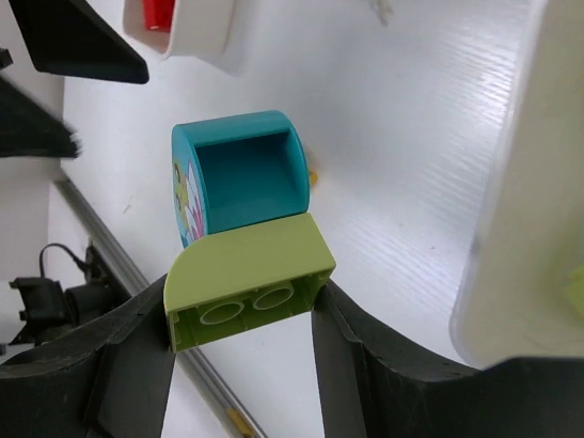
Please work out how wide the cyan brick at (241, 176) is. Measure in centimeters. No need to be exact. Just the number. 3
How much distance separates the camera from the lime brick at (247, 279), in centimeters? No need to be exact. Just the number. 11
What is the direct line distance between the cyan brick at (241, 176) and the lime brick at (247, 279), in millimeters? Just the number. 32
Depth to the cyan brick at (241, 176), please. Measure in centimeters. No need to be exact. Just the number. 12
